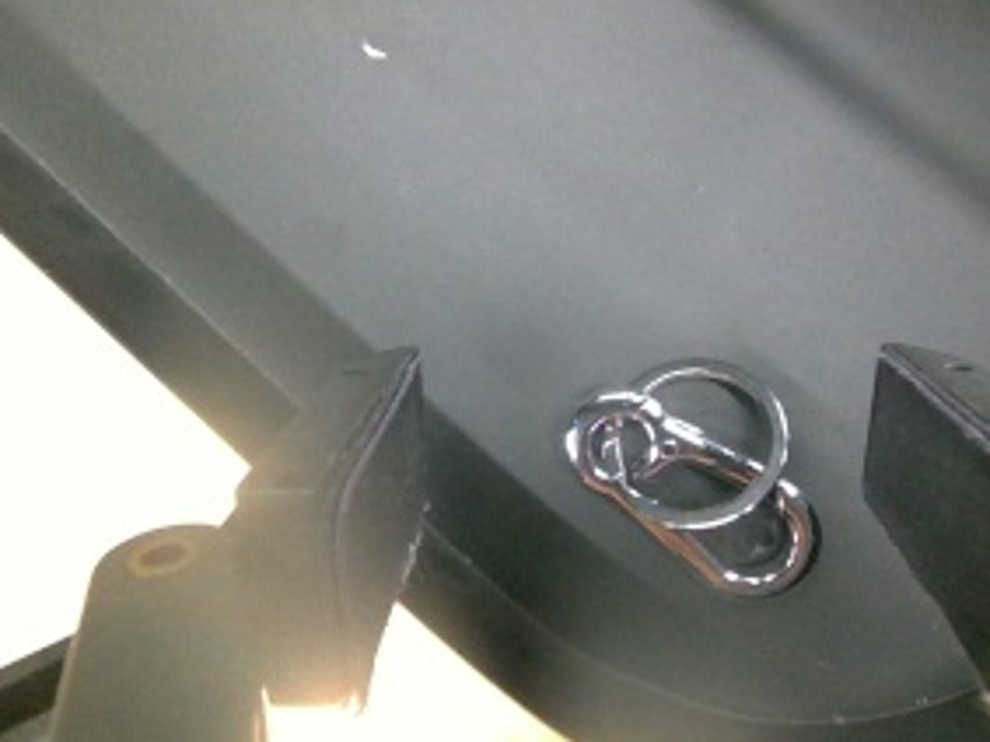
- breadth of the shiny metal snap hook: 1.7 inches
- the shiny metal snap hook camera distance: 5.3 inches
